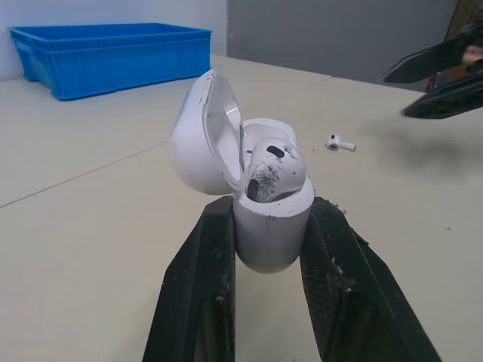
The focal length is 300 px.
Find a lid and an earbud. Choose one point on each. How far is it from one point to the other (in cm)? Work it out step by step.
Lid: at (208, 154), depth ~ 6.7 cm
Earbud: at (277, 171), depth ~ 6.9 cm
Difference in the image plane ~ 1.6 cm
Depth difference = 6.9 - 6.7 = 0.2 cm
Distance = sqrt(difference in the image plane**2 + depth difference**2) = sqrt(1.6**2 + 0.2**2) = 1.6 cm
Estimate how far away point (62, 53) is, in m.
0.387
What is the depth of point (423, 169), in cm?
26.8
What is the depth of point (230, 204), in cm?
7.8
